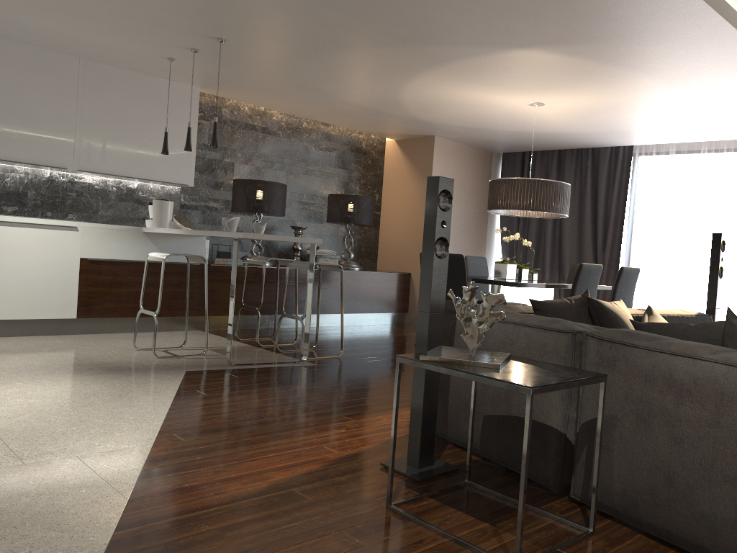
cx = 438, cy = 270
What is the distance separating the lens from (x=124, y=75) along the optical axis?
19.9 ft

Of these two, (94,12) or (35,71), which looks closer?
(94,12)

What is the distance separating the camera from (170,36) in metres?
4.98

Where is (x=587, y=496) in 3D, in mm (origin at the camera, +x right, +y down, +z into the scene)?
(568, 861, 2410)

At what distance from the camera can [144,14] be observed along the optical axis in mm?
4533

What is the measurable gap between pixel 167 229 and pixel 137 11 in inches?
72.0

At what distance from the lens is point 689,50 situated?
14.5 ft

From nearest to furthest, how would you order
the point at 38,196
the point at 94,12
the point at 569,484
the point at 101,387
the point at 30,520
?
the point at 30,520 < the point at 569,484 < the point at 101,387 < the point at 94,12 < the point at 38,196

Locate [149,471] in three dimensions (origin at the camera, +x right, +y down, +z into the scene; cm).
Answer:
(-114, 79, 249)

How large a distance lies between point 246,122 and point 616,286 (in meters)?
4.57

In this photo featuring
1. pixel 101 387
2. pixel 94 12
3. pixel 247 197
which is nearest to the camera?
pixel 101 387

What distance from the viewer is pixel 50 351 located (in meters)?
4.79

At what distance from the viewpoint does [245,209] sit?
22.7 ft

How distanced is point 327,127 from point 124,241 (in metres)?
3.20

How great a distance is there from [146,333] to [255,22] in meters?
3.16

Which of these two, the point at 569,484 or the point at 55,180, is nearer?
the point at 569,484

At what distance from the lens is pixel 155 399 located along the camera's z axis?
11.8ft

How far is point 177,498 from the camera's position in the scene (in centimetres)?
226

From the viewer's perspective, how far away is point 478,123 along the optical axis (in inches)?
288

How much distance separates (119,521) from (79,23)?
4229mm

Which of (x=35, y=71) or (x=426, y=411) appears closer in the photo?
(x=426, y=411)

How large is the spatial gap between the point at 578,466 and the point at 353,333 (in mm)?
4880

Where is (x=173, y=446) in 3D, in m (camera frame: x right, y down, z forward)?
(-1.18, 0.78, 2.81)
